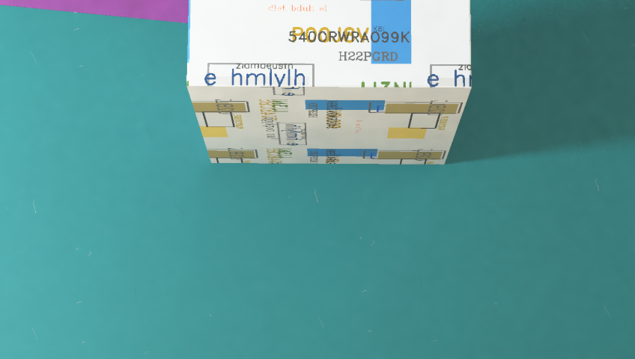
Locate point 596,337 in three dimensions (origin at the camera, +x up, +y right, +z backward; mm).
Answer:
(-115, 203, -1138)

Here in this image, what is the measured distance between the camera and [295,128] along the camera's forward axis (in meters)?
1.057

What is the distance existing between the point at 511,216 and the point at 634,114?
0.122 metres

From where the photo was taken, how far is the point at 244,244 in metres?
1.153

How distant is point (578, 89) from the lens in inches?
46.33

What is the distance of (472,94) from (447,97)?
0.670ft

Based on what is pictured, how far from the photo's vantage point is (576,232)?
3.787 ft

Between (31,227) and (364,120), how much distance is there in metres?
0.282

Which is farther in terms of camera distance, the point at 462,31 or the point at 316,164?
the point at 316,164

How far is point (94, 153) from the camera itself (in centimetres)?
116.8

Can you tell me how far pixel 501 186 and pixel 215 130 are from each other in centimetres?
23.1

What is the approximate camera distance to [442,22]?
960 millimetres

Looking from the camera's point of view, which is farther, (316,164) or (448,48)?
(316,164)

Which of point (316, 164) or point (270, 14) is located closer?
point (270, 14)

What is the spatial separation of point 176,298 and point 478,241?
22.6cm

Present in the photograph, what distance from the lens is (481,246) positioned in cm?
115.2

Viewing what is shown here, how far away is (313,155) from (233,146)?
0.207ft

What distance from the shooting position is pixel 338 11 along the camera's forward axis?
0.962m

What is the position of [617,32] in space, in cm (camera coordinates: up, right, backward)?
(11.2, 22.7, -118.6)

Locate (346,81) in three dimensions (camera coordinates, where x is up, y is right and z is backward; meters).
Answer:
(0.060, 0.018, -0.953)

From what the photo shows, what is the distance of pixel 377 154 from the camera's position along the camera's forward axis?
3.718ft
